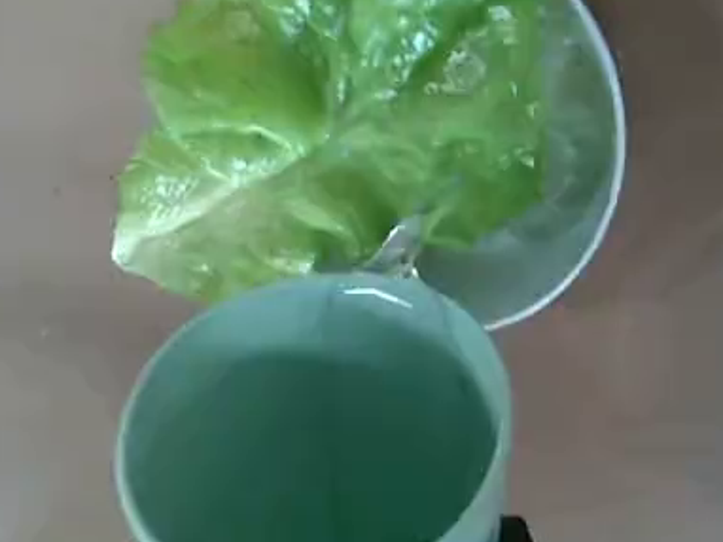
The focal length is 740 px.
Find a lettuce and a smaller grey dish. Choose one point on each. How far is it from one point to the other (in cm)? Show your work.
Lettuce: pixel (335, 52), depth ≈ 20.5 cm
Smaller grey dish: pixel (581, 177), depth ≈ 19.4 cm
Offset in the image plane ≈ 7.5 cm
Depth offset = 20.5 - 19.4 = 1.1 cm
Total distance = √(offset in the image plane² + depth offset²) = √(7.5² + 1.1²) = 7.6 cm
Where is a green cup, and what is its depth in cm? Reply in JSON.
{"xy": [317, 478], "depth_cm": 17.2}
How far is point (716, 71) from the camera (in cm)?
20.7
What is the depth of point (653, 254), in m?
0.234
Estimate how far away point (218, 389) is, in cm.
14.9
